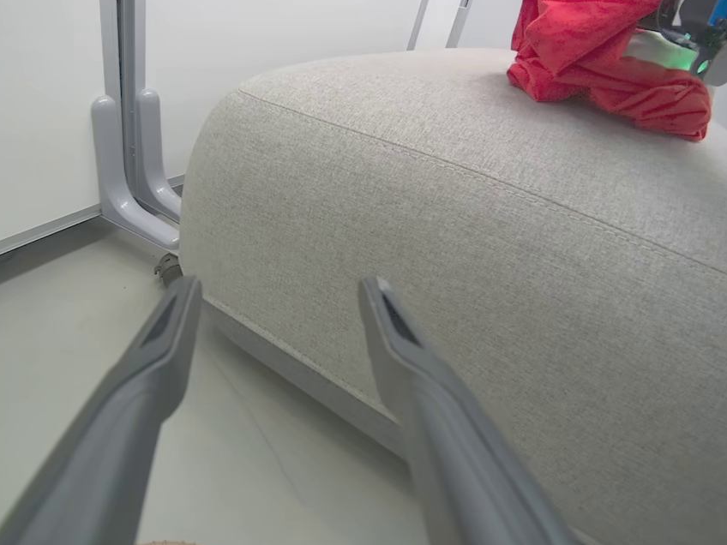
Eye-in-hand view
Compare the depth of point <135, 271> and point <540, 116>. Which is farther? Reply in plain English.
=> As for point <135, 271> and point <540, 116>, the farther away is point <135, 271>.
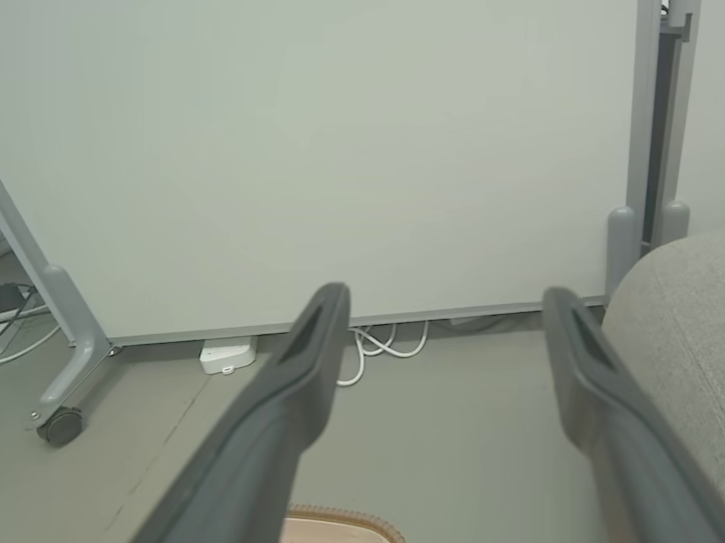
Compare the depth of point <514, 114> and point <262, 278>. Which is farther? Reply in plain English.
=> As for point <514, 114> and point <262, 278>, the farther away is point <262, 278>.
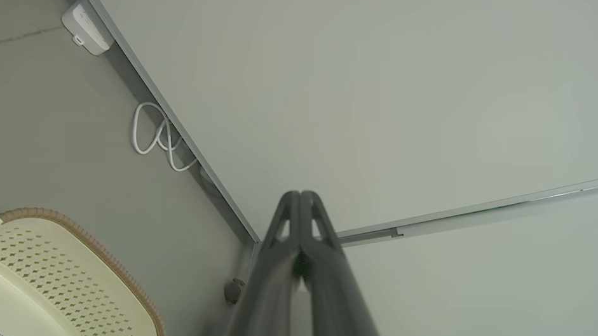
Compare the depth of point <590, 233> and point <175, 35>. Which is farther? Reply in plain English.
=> As for point <590, 233> and point <175, 35>, the farther away is point <590, 233>.
